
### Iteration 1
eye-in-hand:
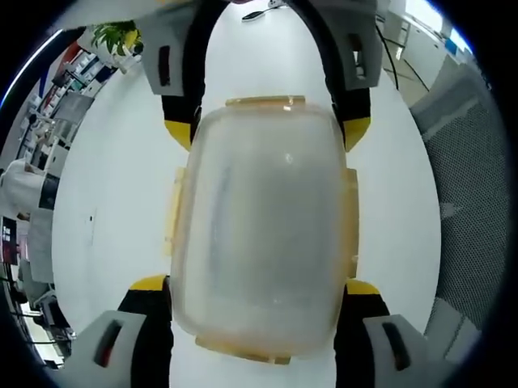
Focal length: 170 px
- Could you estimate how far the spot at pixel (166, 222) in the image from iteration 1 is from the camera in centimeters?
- 18.6 cm

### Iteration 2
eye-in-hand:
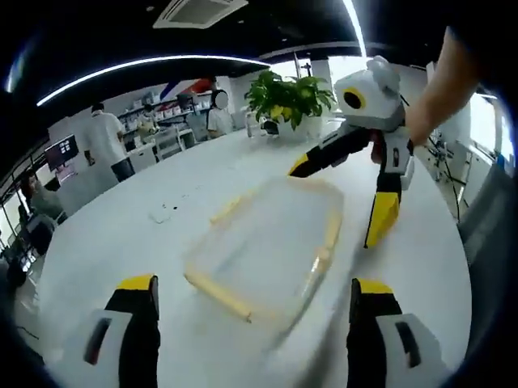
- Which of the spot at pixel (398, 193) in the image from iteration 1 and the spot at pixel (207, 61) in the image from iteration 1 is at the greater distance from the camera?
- the spot at pixel (207, 61) in the image from iteration 1
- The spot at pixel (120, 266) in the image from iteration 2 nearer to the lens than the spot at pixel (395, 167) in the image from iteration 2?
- nope
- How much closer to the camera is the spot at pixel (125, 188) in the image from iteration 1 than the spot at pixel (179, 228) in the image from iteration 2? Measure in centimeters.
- 6.9 cm
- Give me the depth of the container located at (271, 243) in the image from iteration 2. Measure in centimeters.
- 23.3 cm
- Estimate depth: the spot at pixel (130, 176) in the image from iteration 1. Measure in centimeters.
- 22.2 cm
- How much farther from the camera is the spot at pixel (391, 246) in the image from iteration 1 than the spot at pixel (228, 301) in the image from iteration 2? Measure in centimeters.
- 4.0 cm
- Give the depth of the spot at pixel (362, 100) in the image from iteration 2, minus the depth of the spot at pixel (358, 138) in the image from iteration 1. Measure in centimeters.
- 3.1 cm
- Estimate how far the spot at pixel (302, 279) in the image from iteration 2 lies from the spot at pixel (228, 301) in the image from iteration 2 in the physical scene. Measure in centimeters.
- 11.3 cm
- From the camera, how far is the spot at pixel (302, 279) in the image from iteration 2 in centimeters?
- 17.5 cm
